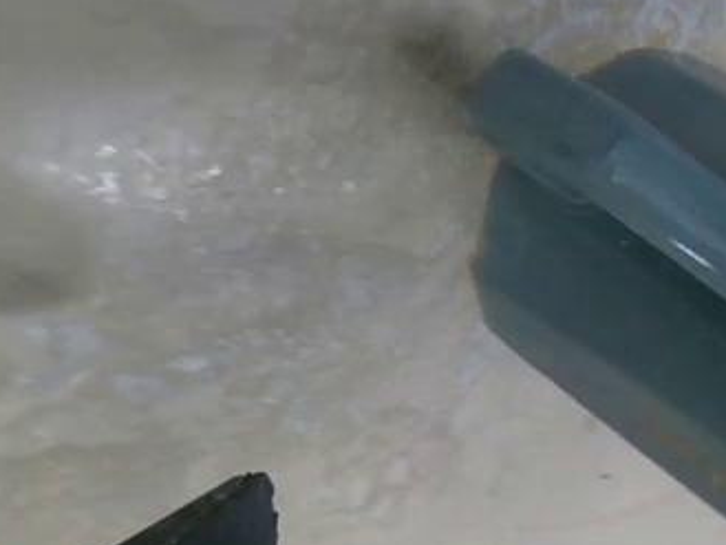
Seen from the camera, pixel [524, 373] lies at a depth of 243 mm.
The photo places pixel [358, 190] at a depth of 194 mm.
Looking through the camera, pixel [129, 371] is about 187 mm away.
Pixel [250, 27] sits 169 mm from the camera.
